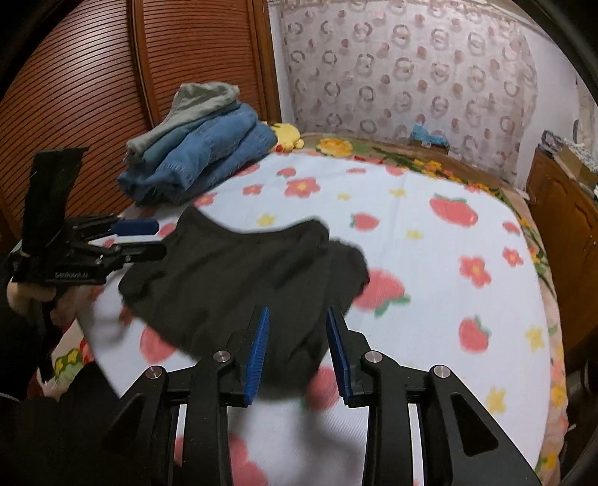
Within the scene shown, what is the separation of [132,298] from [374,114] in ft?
6.64

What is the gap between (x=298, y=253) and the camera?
0.20m

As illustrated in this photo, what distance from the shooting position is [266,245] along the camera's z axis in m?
0.22

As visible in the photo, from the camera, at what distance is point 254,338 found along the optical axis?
0.09m

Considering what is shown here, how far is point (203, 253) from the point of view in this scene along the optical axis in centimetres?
22.3

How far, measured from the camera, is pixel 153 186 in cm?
29.3

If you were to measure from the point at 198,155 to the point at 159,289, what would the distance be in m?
0.20

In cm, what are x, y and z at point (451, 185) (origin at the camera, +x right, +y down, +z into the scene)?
(24.8, -11.8, 29.5)

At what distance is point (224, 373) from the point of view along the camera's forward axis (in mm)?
72

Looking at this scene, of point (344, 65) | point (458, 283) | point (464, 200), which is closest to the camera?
point (458, 283)

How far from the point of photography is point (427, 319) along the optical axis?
0.16 meters

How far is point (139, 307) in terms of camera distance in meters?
0.20

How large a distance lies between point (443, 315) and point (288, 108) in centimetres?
228.8

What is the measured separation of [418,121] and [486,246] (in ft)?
5.95

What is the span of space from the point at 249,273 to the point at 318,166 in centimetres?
25.3

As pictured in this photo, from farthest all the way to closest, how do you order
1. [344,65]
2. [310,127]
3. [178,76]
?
1. [310,127]
2. [344,65]
3. [178,76]

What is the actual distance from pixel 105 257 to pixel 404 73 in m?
2.04

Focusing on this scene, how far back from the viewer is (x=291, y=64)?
1.57 meters

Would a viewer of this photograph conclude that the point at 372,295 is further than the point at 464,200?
No

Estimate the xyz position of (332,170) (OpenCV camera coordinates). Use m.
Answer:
(0.063, -0.142, 0.349)

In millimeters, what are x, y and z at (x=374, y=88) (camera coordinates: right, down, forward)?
(652, -1366, 1425)

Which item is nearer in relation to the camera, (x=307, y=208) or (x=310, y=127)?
(x=307, y=208)

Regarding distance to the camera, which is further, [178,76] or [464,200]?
[178,76]
